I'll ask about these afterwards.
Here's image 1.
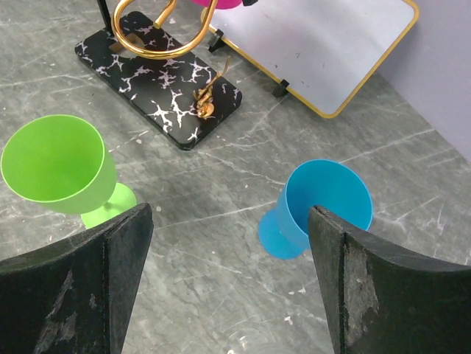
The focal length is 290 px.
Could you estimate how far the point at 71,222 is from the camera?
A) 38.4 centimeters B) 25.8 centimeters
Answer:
A
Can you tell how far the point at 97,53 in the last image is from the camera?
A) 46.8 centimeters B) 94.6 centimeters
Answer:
A
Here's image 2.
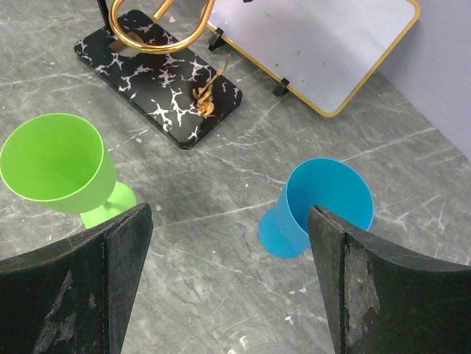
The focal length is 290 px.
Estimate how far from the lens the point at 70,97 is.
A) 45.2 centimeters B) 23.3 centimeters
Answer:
A
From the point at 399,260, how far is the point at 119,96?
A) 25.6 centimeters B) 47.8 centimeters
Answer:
B
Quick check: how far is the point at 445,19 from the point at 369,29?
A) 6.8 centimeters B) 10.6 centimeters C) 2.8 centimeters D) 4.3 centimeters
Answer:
B
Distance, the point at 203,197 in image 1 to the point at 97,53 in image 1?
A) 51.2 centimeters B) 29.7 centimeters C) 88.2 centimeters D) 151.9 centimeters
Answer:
B
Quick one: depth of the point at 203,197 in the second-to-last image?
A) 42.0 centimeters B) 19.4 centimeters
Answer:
A
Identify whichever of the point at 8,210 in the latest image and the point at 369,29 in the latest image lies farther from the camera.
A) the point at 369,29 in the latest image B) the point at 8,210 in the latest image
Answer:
A
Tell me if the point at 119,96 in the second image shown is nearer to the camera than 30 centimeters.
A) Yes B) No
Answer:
B
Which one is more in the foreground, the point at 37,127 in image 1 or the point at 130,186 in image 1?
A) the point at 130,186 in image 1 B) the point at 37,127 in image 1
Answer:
B
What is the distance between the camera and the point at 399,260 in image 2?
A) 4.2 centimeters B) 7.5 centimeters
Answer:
B
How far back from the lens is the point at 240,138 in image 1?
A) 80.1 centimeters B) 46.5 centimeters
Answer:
B
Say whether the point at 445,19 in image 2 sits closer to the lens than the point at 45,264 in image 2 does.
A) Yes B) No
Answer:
B
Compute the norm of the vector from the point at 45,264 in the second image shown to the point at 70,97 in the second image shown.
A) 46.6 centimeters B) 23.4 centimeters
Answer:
A
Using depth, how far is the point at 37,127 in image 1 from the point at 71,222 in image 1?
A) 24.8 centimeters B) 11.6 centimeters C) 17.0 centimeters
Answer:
C
